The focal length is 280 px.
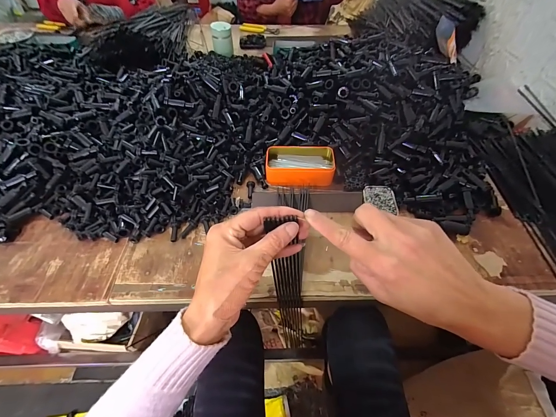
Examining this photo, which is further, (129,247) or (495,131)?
(495,131)

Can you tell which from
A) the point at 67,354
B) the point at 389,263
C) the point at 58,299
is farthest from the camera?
the point at 67,354

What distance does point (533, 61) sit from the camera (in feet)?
2.114

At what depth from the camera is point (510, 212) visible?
525mm

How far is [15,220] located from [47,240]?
7.1cm

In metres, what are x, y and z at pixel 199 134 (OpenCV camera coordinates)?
(-0.174, -0.165, 0.612)

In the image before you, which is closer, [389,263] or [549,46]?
[389,263]

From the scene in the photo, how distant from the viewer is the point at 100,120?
60.0 cm

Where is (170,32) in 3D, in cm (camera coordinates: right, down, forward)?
(-35.5, -57.8, 90.5)

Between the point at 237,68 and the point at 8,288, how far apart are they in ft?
2.254

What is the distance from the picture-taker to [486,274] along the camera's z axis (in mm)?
459

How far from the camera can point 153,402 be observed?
23.8 centimetres

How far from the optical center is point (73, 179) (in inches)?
21.67

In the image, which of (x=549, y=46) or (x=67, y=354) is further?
(x=67, y=354)

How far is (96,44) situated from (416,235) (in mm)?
1036

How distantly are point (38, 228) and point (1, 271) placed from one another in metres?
0.088

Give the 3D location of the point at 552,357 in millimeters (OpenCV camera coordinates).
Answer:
(205, 112, 206)

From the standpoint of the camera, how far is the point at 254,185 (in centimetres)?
58.5

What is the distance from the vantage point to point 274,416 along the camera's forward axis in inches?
34.71

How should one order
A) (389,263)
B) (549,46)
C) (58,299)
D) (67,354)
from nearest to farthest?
(389,263) < (58,299) < (549,46) < (67,354)

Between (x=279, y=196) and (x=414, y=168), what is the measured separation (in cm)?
29.6

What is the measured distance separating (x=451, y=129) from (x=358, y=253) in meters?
0.594

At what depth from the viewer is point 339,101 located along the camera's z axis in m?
0.628
